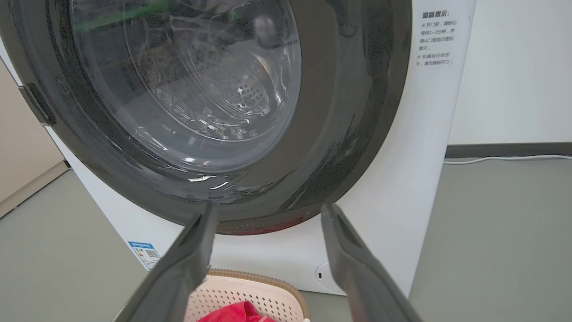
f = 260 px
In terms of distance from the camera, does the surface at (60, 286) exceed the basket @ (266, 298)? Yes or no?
Yes

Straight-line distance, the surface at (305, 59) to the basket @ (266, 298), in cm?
39.4 centimeters

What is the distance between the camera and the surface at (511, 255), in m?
0.590 meters

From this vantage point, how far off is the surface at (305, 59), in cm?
28.6 centimeters

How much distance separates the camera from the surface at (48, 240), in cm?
85.9 centimeters

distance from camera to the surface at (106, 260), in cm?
74.1 centimeters

